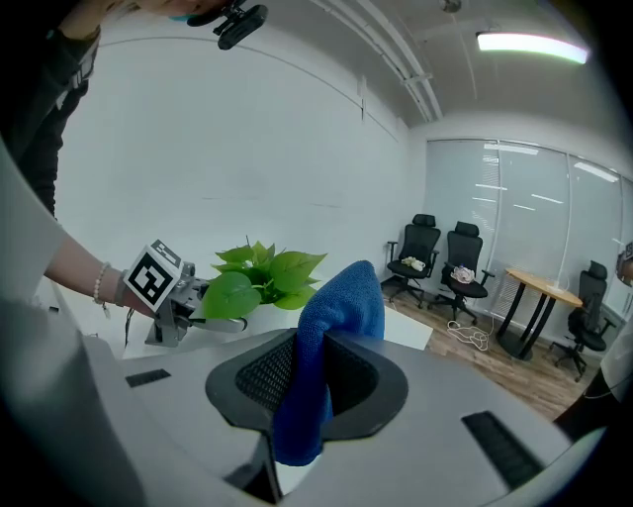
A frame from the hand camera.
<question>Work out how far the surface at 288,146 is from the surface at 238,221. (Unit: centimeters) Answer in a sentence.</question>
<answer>The direct distance between the surface at 288,146 and the surface at 238,221 works out to 56 centimeters.</answer>
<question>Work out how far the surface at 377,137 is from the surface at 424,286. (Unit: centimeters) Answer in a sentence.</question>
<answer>The direct distance between the surface at 377,137 and the surface at 424,286 works out to 210 centimeters.</answer>
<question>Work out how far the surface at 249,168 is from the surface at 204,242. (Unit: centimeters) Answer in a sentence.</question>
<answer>The direct distance between the surface at 249,168 and the surface at 204,242 works out to 47 centimeters.</answer>
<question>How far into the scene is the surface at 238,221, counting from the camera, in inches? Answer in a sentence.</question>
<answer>The surface at 238,221 is at a depth of 30 inches.</answer>
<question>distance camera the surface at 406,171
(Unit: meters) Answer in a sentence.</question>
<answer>The camera sees the surface at 406,171 at a depth of 1.82 meters.</answer>
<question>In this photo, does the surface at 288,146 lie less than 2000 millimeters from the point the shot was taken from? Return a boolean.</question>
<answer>true</answer>
